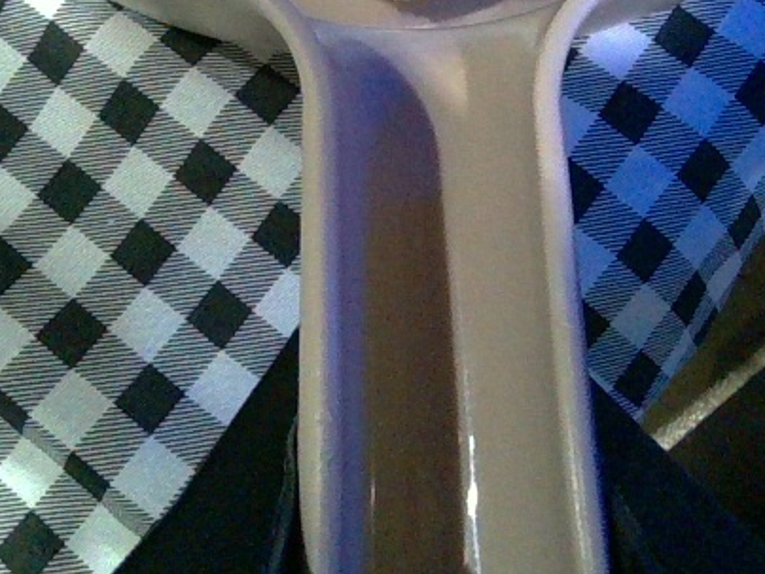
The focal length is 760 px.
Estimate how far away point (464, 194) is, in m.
0.09
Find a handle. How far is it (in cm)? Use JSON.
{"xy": [451, 508], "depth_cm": 8.1}
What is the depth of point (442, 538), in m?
0.08
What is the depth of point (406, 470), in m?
0.08
